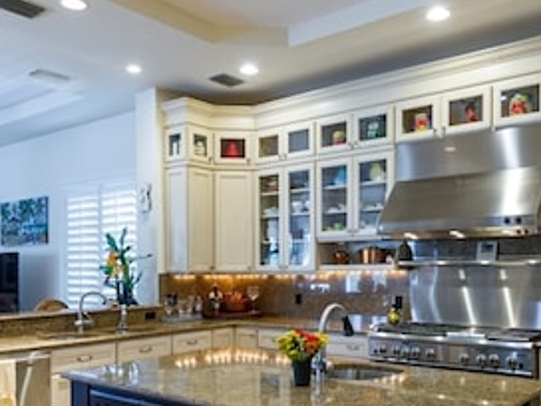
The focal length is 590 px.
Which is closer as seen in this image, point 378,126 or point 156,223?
point 378,126

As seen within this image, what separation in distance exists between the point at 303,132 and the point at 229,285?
70.4 inches

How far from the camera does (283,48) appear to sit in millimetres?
4759

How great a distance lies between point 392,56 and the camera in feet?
15.7

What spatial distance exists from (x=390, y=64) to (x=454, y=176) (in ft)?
4.02

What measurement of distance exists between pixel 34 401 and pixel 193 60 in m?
2.84

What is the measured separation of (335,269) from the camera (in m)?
5.12

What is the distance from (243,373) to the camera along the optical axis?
277 cm

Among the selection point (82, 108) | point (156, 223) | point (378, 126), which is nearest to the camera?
point (378, 126)

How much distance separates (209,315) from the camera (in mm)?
5941

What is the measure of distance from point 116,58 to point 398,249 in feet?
8.93

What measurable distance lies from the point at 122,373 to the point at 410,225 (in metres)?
2.25

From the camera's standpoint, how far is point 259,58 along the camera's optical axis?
502cm

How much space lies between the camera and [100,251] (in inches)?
286

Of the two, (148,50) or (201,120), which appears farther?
(201,120)

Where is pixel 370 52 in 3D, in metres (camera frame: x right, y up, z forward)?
(0.82, 1.16, 4.72)

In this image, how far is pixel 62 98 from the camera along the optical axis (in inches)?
275

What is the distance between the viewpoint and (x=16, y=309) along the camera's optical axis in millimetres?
7909

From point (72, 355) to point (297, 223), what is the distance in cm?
217

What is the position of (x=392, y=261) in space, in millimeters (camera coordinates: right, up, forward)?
(1043, -496, 4807)

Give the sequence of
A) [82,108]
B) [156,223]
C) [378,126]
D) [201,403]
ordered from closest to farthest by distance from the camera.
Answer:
[201,403]
[378,126]
[156,223]
[82,108]

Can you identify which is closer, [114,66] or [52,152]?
[114,66]

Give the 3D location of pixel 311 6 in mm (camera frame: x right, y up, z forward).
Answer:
(331, 1361, 4361)
